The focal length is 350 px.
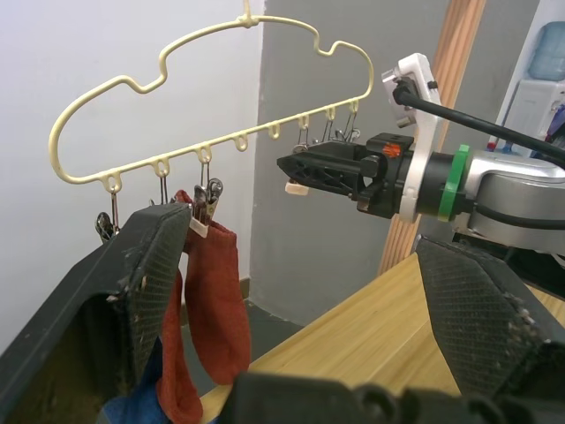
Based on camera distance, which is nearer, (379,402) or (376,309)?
(379,402)

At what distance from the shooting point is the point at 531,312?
65 mm

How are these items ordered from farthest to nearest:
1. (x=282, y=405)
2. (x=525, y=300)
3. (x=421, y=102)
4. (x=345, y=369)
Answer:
(x=345, y=369) → (x=421, y=102) → (x=525, y=300) → (x=282, y=405)

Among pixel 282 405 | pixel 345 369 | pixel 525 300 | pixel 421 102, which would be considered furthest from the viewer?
pixel 345 369

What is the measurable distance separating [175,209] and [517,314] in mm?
78

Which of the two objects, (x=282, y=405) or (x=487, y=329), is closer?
(x=282, y=405)

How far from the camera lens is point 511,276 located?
0.242 feet

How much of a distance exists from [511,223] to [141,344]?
0.229 meters

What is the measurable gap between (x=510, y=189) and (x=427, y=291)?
16.0 cm

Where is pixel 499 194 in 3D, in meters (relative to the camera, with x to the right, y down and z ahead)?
(0.137, -0.012, 0.219)

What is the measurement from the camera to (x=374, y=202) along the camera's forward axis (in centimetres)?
25.1

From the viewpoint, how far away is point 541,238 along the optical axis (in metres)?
0.215

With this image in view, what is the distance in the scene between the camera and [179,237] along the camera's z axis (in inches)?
3.53

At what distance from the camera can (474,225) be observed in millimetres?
233

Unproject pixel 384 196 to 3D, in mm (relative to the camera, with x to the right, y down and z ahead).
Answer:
(73, -12, 250)

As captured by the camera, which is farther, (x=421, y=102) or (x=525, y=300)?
(x=421, y=102)

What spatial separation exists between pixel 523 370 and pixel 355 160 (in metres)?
0.214

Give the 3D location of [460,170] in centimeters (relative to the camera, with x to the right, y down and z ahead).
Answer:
(11.8, -2.9, 23.0)

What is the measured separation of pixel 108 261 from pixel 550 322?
0.083 metres

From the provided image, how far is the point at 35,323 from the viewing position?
5.7 centimetres

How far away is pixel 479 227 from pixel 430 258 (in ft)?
0.527

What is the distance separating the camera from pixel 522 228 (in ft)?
0.709

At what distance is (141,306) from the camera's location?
0.065 metres
